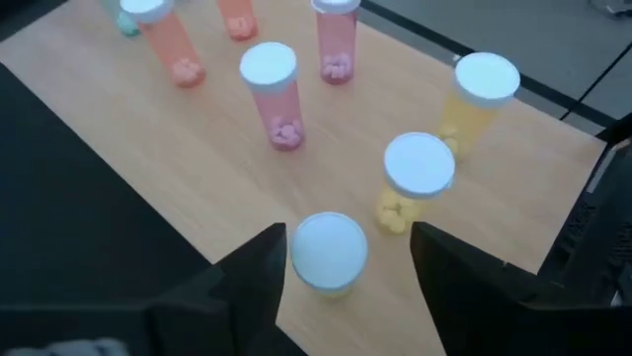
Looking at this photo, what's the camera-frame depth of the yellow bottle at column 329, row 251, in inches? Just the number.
4

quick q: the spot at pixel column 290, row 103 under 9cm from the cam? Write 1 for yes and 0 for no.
0

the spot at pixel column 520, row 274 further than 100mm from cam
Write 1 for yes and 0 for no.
0

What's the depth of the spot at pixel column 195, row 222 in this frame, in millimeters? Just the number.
180

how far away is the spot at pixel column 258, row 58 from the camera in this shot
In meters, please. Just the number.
0.15

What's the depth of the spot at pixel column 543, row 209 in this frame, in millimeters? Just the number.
172

